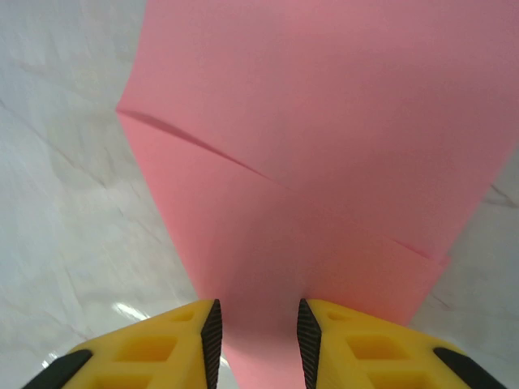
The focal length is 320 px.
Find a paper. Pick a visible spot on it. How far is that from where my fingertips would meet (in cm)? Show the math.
Where the fingertips would meet: pixel (260, 315), depth ≈ 9.3 cm
Paper: pixel (319, 145), depth ≈ 8.0 cm
Ahead = object depth − fingertip depth = 8.0 − 9.3 = -1.3 cm
Right of the fingertips ≈ 1.5 cm
Down from the fingertips ≈ -4.8 cm
Total distance = √(ahead² + right² + down²) = √((-1.3)² + 1.5² + (-4.8)²) = 5.2 cm
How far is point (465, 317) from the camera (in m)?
0.079
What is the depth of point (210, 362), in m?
0.082
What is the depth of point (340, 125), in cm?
7.7
